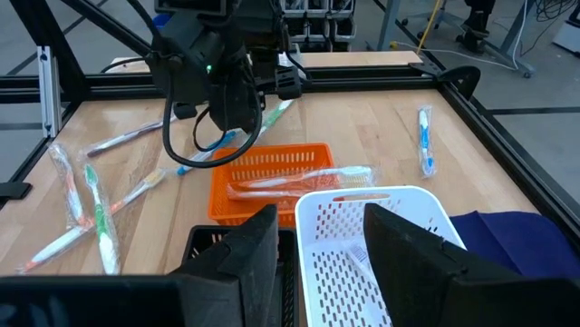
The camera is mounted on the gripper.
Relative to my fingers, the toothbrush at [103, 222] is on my left.
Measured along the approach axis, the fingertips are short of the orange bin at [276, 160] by 28.3cm.
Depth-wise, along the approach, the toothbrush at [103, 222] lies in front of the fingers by 21.0cm.
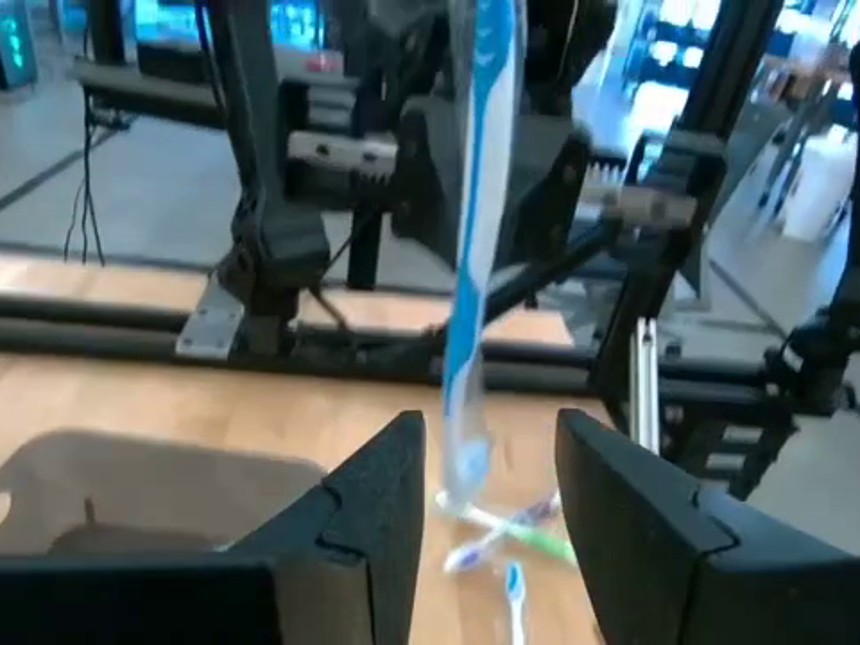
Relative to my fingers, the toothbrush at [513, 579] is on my right.
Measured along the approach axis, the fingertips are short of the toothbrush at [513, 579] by 23.2cm.
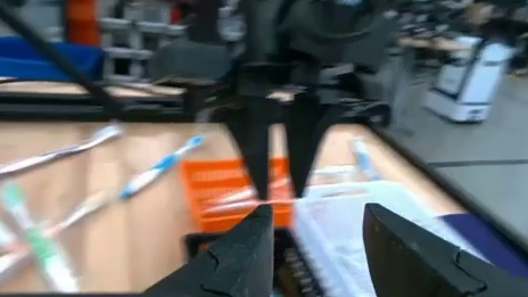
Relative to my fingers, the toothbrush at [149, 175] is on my left.
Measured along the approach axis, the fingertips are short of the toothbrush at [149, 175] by 35.4cm.
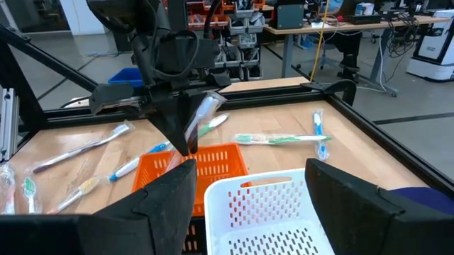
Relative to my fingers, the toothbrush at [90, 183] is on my left.
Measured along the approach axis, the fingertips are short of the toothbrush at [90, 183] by 22.3cm.
